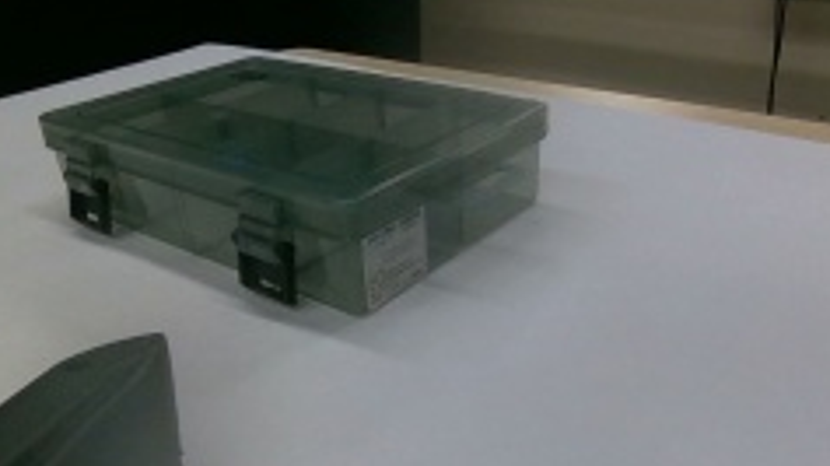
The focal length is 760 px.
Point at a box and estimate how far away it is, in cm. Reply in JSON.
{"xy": [327, 176], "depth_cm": 26.7}
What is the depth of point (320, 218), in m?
0.26
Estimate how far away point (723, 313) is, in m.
0.27
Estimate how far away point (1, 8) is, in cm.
83.8
